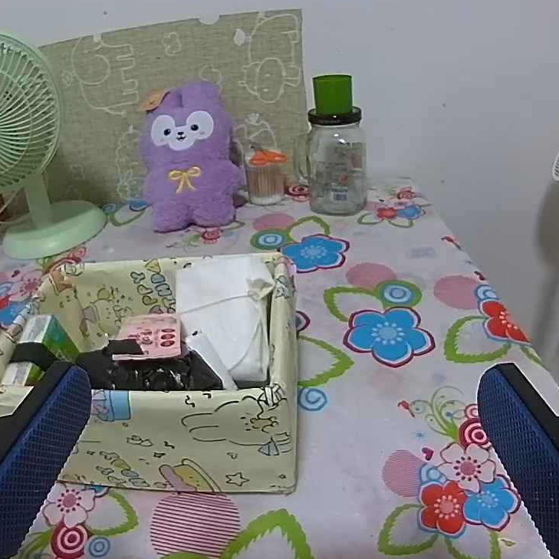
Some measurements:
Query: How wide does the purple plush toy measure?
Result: The purple plush toy: about 5.4 inches.
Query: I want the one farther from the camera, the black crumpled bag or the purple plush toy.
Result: It's the purple plush toy.
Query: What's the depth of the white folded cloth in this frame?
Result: Looks like 12.8 inches.
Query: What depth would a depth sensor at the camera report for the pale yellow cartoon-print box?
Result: I'd say 9.8 inches.
